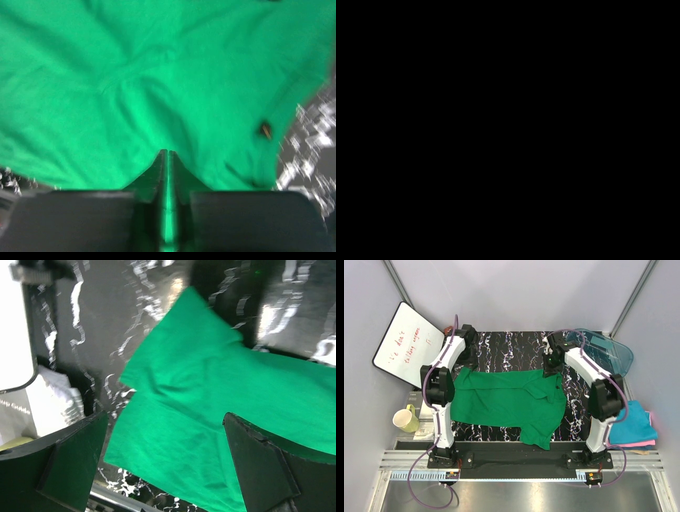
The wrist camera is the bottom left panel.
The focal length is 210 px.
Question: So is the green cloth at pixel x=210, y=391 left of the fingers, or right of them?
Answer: right

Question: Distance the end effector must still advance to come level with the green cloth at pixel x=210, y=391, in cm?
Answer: 5.9

